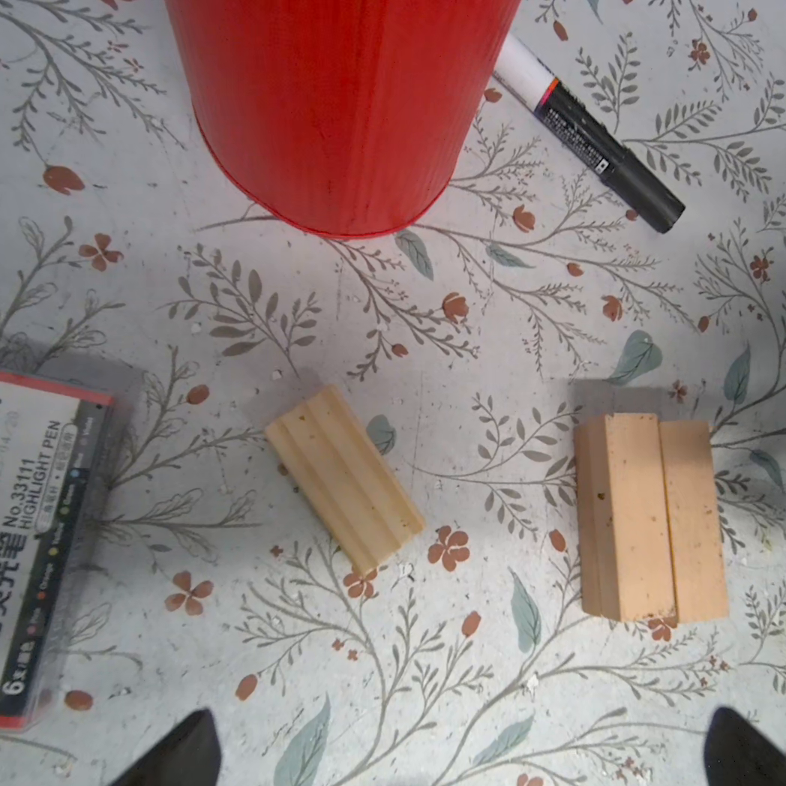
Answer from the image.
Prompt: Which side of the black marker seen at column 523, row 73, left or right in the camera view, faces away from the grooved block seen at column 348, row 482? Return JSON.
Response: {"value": "right"}

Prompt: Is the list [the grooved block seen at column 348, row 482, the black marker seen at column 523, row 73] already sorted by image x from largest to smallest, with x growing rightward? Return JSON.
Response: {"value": "no"}

